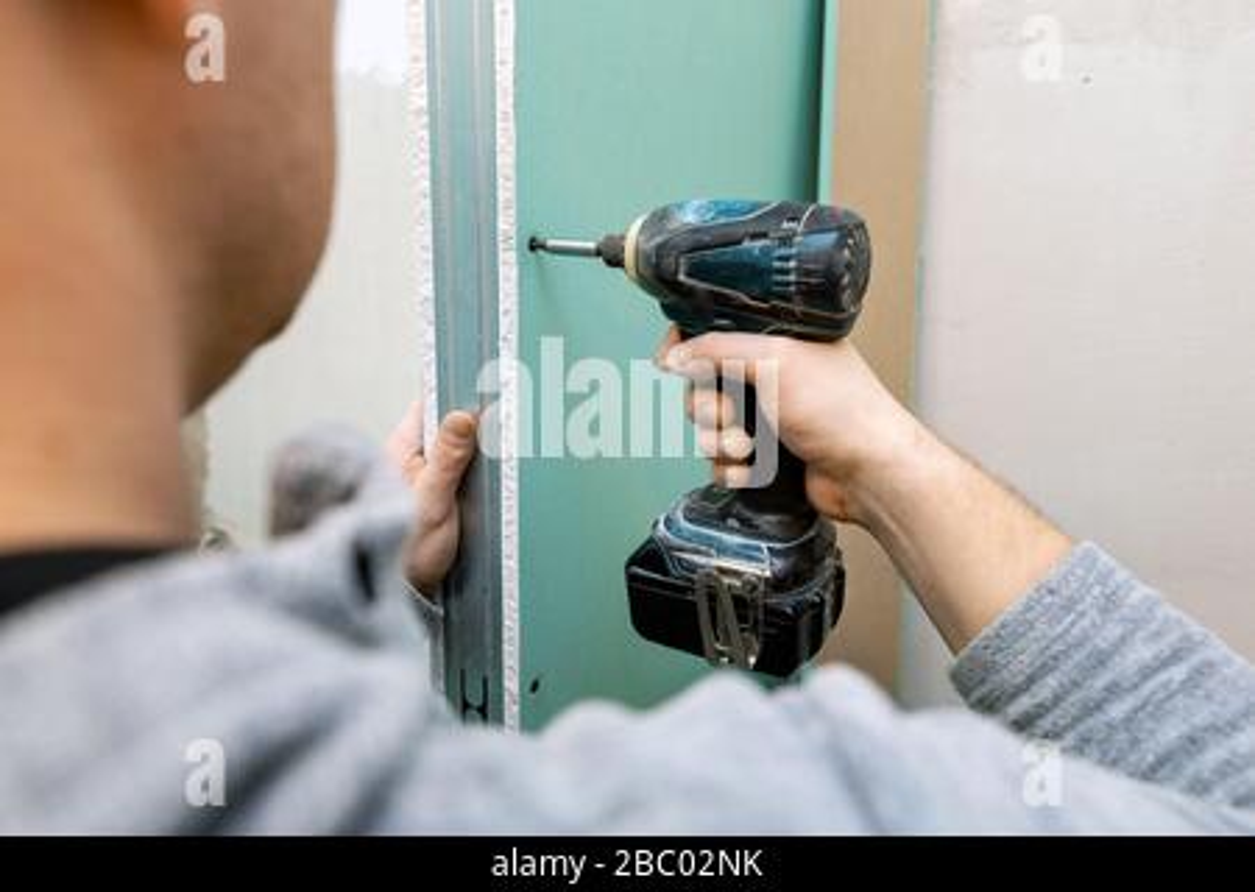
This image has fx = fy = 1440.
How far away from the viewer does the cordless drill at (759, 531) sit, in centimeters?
Approximately 74.7 centimeters
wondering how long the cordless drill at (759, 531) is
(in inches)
Approximately 9.3 inches
